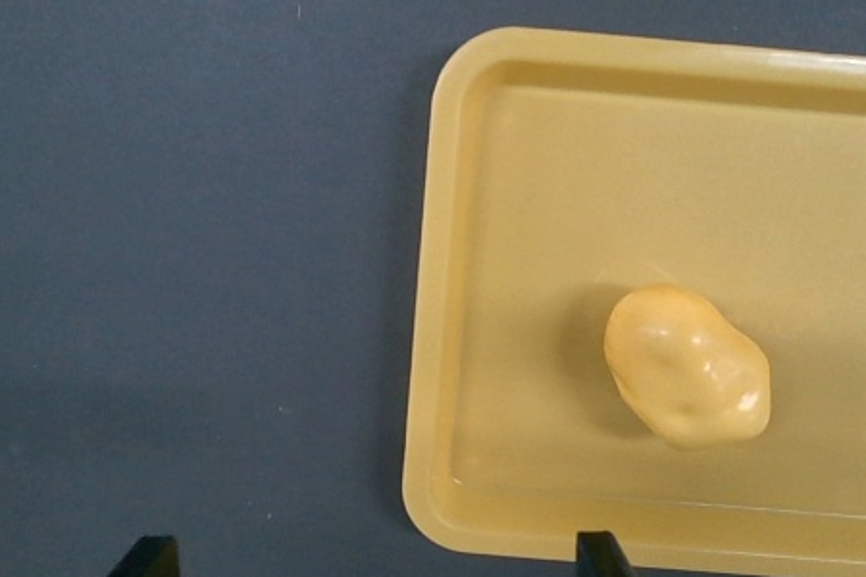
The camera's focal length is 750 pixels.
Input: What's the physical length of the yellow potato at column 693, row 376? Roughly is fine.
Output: 3 in
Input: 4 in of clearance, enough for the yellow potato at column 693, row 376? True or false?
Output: True
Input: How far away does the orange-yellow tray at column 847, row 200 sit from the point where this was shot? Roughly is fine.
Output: 15 in
